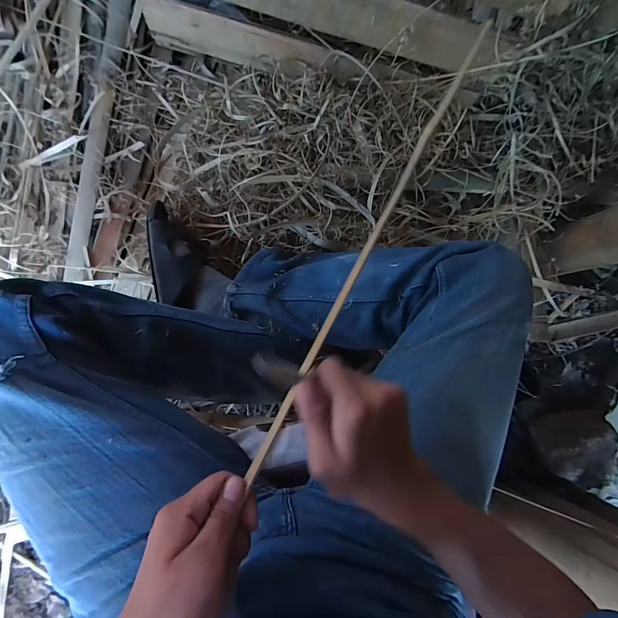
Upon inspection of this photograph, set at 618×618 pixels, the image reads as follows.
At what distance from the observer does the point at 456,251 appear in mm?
440

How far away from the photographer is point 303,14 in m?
0.518

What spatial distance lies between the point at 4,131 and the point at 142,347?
480 millimetres

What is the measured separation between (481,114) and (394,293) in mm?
434

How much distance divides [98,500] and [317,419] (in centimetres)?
23.3

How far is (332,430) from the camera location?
24.4 centimetres

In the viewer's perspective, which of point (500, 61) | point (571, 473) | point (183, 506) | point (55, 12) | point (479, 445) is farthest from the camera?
point (571, 473)

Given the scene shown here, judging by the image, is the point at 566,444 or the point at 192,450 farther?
the point at 566,444

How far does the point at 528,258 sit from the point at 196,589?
0.691 m

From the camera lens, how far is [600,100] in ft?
2.202

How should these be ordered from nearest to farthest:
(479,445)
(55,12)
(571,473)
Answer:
1. (479,445)
2. (55,12)
3. (571,473)

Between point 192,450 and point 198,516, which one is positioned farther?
point 192,450

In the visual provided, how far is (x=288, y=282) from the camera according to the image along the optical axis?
0.544 m

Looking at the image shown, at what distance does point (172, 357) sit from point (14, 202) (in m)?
0.416

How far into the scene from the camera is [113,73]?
0.608m

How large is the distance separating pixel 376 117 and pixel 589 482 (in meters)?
0.784

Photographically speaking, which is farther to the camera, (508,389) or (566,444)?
(566,444)

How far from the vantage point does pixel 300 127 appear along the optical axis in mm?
604

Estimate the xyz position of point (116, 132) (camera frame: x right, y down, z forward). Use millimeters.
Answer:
(-342, -313, 617)

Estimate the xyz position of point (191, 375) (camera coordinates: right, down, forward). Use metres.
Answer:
(-0.161, 0.091, 0.477)

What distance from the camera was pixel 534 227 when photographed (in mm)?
639

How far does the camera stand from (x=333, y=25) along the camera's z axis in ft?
1.724

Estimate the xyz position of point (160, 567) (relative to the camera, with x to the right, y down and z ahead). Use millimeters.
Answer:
(-85, 149, 201)
